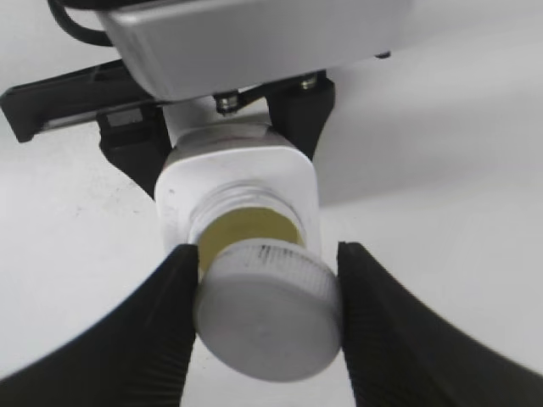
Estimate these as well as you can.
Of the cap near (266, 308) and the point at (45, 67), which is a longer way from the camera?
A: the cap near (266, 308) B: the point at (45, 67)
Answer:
B
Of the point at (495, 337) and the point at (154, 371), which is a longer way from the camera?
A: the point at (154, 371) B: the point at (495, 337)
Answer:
B
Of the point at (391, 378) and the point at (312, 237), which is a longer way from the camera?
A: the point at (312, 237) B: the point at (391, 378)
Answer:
A
